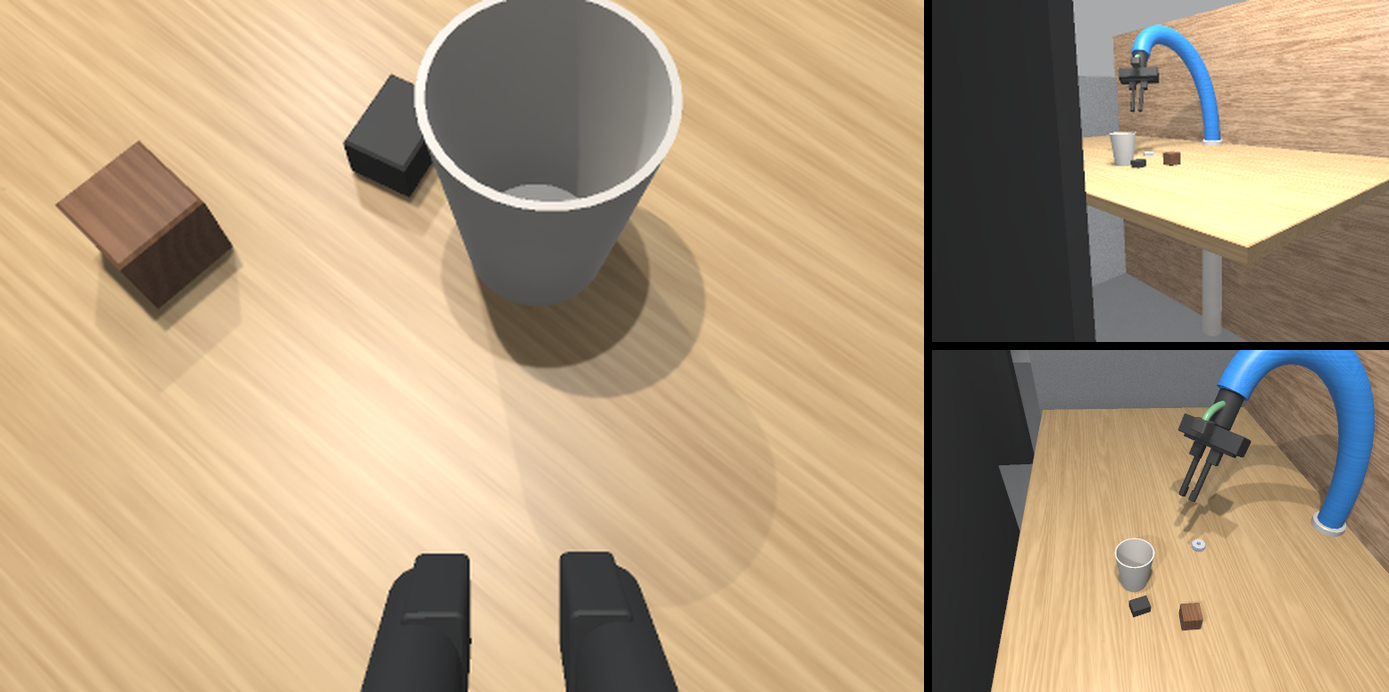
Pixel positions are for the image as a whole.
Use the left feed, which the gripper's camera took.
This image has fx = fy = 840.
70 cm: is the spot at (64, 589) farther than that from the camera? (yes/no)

No.

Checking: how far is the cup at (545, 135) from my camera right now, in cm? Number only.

32.5

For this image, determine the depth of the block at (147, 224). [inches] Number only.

12.3

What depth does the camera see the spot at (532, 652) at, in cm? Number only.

29.2

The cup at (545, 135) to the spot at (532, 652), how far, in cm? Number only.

19.2

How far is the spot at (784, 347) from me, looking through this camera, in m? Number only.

0.326

